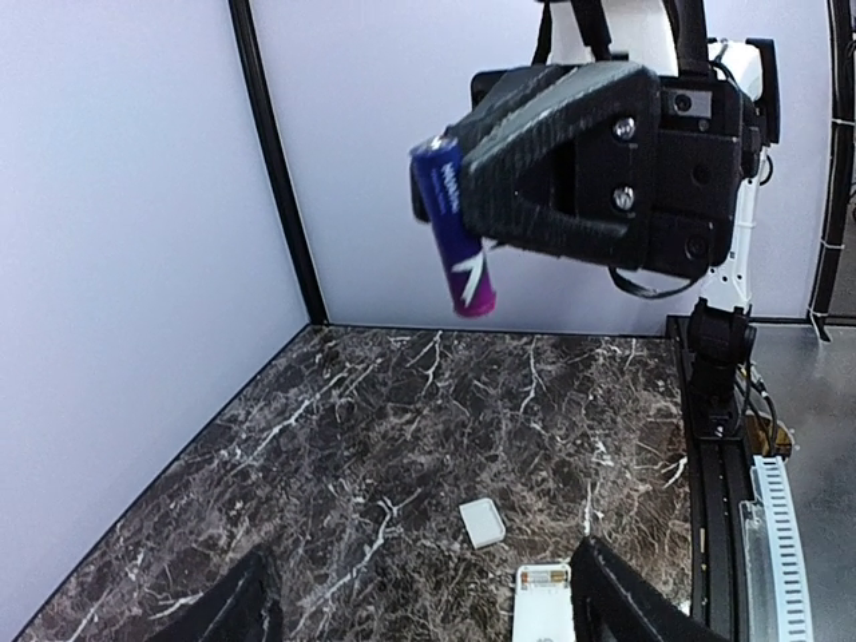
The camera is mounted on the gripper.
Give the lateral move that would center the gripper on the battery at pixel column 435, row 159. 0.1 cm right
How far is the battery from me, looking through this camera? 8.8 cm
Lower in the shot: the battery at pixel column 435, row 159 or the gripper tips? the gripper tips
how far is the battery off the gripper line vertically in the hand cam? 8.1 cm up
